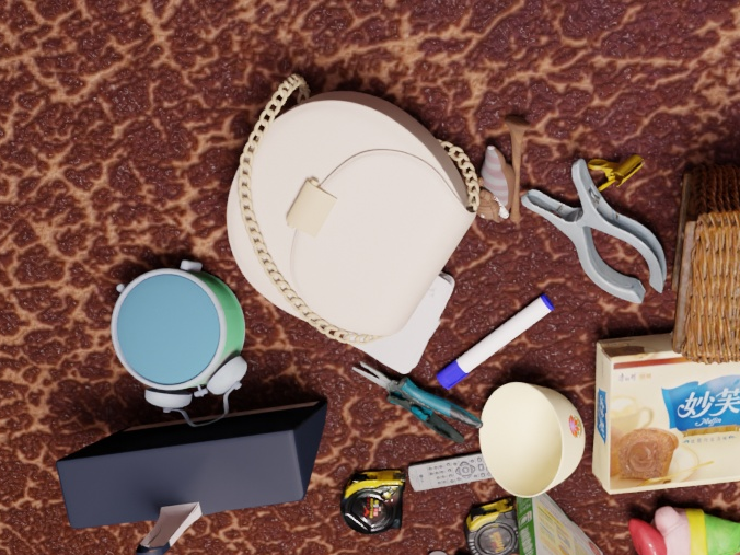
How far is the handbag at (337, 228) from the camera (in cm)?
95.0
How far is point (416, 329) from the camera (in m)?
1.014
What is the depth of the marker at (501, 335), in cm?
104.2
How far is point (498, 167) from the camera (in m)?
0.941
